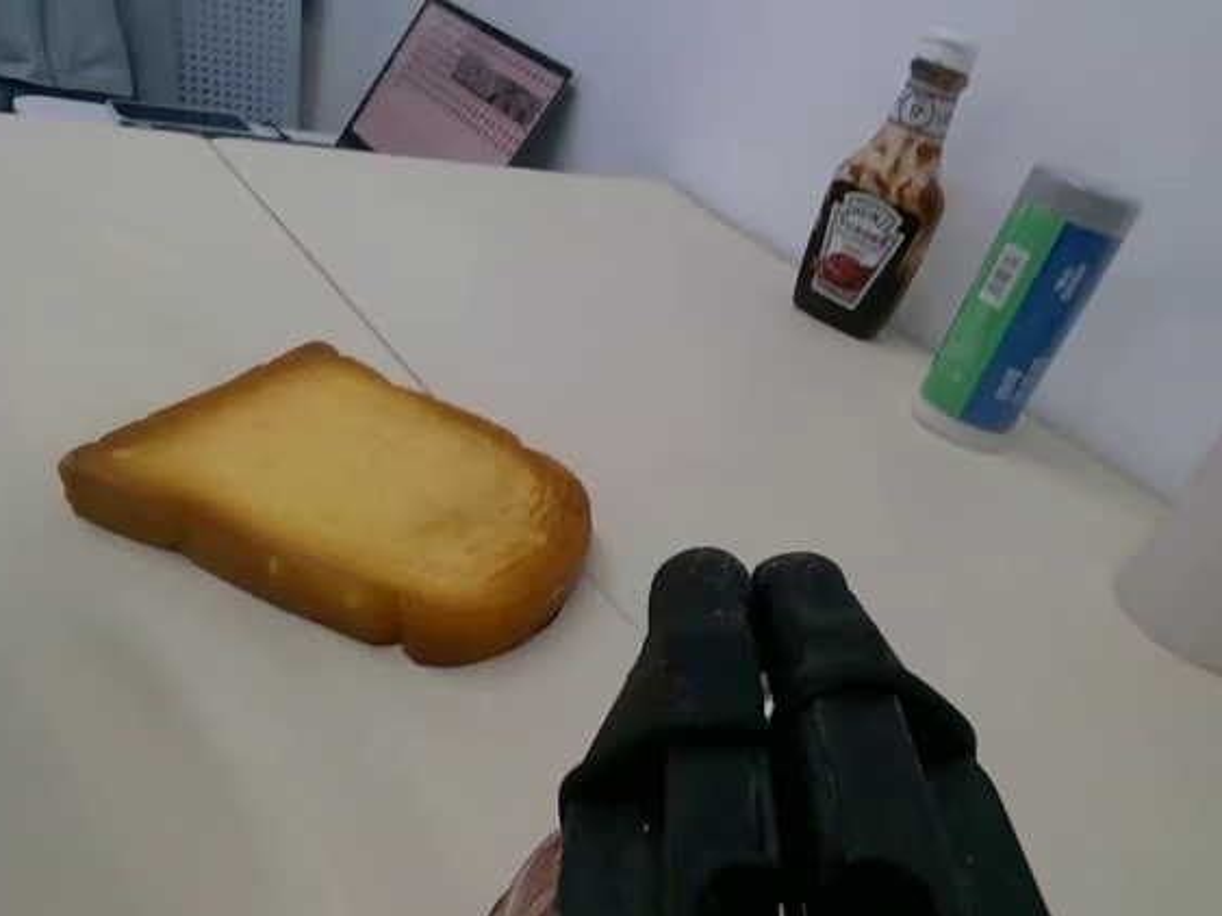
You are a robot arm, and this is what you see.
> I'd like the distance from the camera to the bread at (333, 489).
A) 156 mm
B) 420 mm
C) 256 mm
C
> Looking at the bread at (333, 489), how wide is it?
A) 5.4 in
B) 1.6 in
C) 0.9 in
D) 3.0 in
A
